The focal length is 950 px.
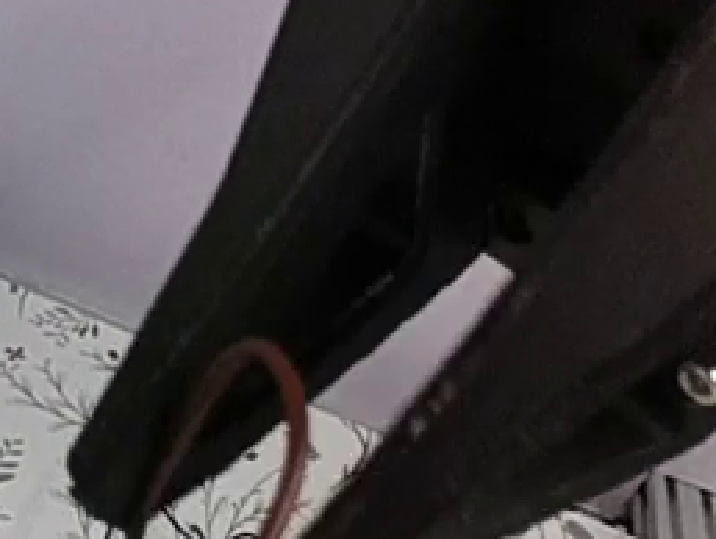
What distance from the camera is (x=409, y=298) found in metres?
0.131

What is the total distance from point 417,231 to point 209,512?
0.354 m

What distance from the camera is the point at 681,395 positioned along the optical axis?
0.380ft

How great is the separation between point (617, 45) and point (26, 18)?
477mm

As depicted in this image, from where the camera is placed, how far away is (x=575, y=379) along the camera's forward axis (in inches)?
3.18

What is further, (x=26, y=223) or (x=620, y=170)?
(x=26, y=223)

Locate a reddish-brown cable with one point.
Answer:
(295, 445)

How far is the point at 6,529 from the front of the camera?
39.3 centimetres

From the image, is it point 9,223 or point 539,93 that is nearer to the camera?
point 539,93

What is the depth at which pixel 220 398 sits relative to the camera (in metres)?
0.097

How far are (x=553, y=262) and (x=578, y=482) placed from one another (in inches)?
1.54

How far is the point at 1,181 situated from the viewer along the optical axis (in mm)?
568

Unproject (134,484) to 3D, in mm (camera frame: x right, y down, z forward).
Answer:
(-22, 22, 92)

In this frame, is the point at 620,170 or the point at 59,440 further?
the point at 59,440

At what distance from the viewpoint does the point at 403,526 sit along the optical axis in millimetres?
81

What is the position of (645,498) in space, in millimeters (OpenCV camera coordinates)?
(195, 149, 604)

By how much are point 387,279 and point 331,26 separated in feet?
0.131

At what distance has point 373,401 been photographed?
0.577m
